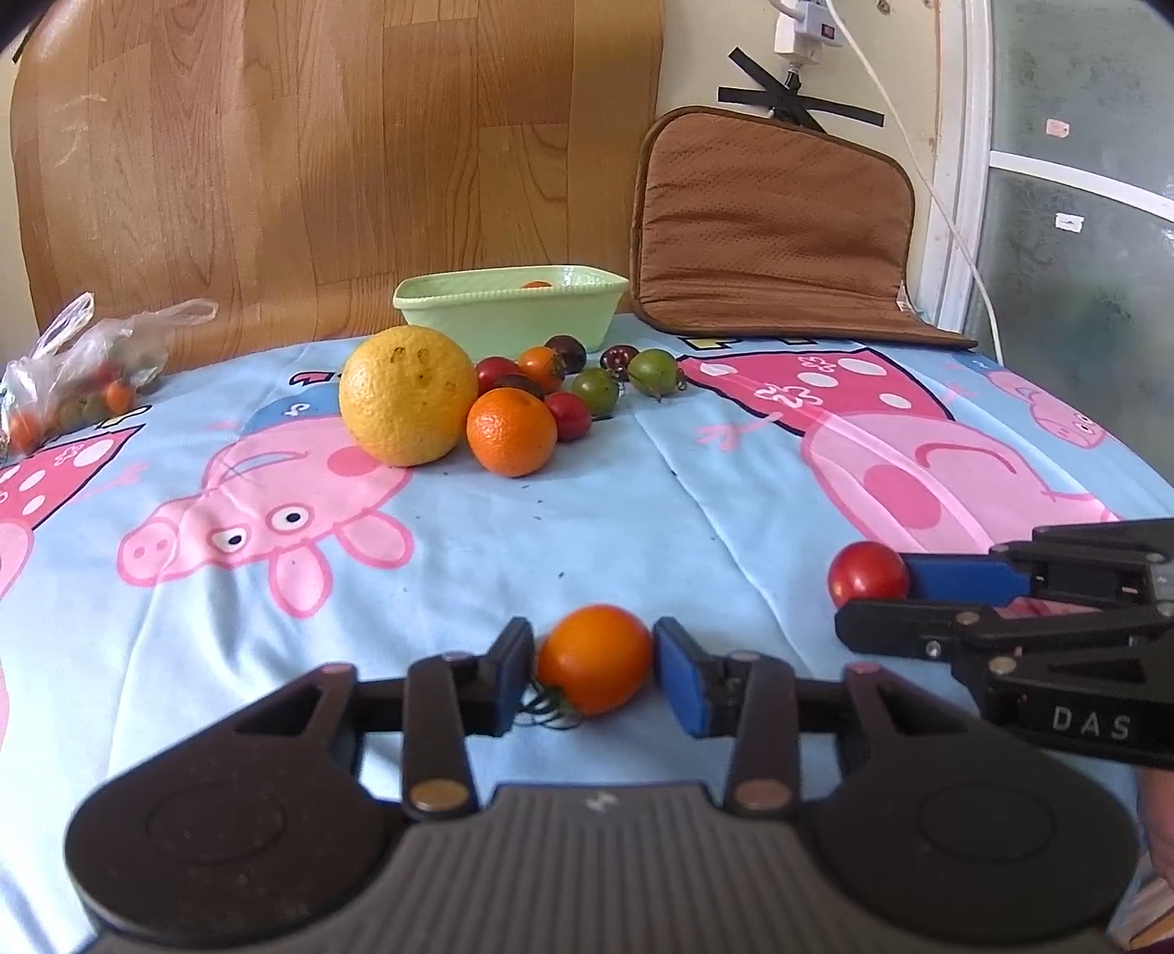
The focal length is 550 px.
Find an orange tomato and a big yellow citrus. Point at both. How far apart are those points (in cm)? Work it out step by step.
Orange tomato: at (594, 657), depth ≈ 13.1 cm
Big yellow citrus: at (408, 396), depth ≈ 22.1 cm
Gap in the image plane ≈ 11.6 cm
Depth gap = 22.1 - 13.1 = 9.0 cm
Straight-line distance = √(gap in the image plane² + depth gap²) = √(11.6² + 9.0²) = 14.7 cm
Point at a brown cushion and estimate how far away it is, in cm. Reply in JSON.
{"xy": [771, 219], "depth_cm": 52.0}
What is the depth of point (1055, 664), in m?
0.089
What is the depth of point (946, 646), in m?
0.127
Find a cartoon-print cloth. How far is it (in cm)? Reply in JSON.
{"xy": [624, 500], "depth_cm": 22.8}
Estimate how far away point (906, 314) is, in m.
0.573
